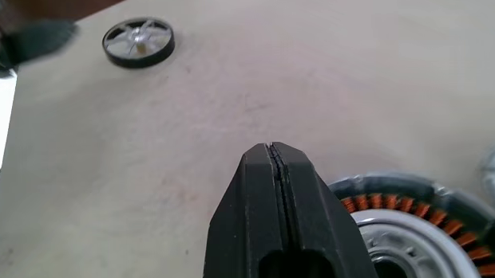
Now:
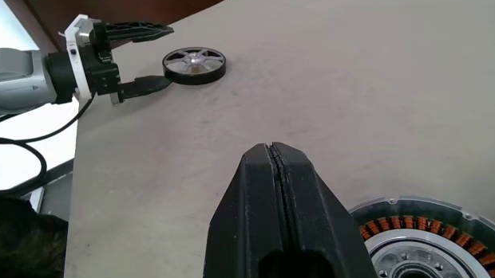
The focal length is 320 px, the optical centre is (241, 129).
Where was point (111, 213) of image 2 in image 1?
[42, 210]
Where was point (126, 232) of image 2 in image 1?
[58, 232]
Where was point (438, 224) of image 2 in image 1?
[409, 201]
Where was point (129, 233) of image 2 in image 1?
[61, 233]
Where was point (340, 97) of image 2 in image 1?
[300, 69]
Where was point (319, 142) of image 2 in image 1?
[278, 118]
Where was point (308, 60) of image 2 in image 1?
[267, 32]
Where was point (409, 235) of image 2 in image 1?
[377, 216]
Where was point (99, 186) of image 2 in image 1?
[30, 181]
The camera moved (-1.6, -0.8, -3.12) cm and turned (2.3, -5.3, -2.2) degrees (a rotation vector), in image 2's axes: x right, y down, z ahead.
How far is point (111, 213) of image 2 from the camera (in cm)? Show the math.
Match in image 1: (42, 210)
Lens distortion: small
With the camera's turn undone = (42, 210) rotated by (-2.3, 5.3, 2.2) degrees = (76, 212)
Shift in x = 76 - 111 = -35 px
Pixels from centre = 76 - 241 = -165 px
Depth = (focal length * move right - pixels from centre * move ahead) / shift = (320 * (-1.6) - (-165) * (-3.12)) / (-35) = (-512 - 514.8) / (-35) = -1026.8 / (-35) = 29.3 cm
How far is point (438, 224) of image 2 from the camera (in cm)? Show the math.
Match in image 1: (409, 201)
Lens distortion: small
With the camera's turn undone = (409, 201) rotated by (-2.3, 5.3, 2.2) degrees = (447, 227)
Shift in x = 447 - 438 = 9 px, too small to triangulate
Estimated depth ~ 15.9 cm
